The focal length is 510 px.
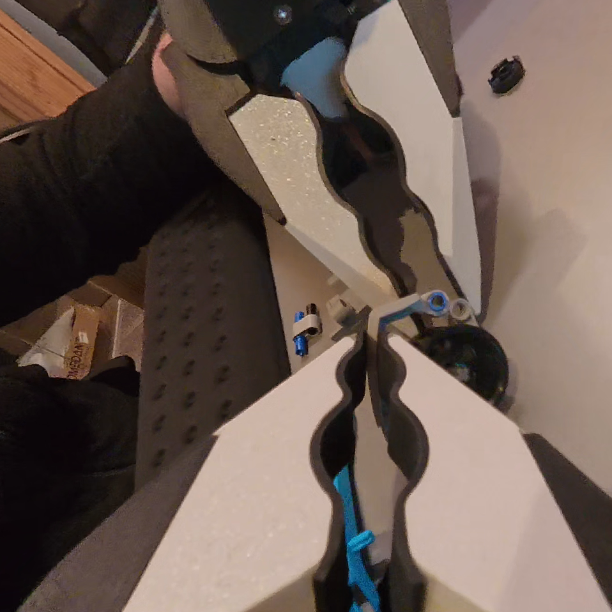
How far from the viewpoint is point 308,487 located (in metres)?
0.080

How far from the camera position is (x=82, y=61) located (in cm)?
241.6

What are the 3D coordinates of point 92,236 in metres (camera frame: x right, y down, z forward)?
(-0.155, -0.043, 0.421)

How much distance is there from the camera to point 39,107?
65.9cm

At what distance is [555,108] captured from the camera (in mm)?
215

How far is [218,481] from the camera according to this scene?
8.3 centimetres

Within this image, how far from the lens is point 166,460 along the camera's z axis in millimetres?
248

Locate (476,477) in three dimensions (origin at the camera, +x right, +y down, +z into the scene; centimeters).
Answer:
(2.8, 2.9, 7.9)

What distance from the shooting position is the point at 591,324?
153 millimetres

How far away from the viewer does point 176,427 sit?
25.7 cm

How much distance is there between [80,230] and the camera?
1.365 ft
